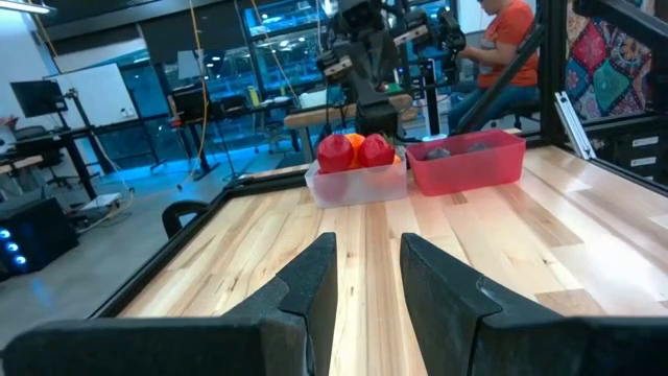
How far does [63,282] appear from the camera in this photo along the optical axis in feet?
7.840

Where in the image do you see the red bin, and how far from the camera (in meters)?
[467,167], 0.561 meters

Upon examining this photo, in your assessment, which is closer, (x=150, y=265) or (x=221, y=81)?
(x=150, y=265)

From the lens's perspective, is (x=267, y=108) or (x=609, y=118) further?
(x=267, y=108)

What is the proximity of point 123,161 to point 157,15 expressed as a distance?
1669 millimetres

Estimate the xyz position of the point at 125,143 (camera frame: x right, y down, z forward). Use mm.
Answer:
(-2446, -554, 3880)

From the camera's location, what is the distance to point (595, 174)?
0.535 meters

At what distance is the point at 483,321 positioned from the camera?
5.7 cm

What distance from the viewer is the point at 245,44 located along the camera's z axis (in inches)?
140.85

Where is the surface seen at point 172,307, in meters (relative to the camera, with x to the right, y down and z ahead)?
(-0.208, 0.146, 0.424)

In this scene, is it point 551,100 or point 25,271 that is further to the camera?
point 25,271

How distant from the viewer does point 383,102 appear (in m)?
0.706

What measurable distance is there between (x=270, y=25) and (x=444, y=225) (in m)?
3.642

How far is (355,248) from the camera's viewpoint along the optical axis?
47.4 centimetres

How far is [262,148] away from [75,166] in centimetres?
186.5

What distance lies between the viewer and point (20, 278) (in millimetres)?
2575

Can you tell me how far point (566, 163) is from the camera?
602 millimetres

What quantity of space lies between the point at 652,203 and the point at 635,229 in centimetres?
8.0
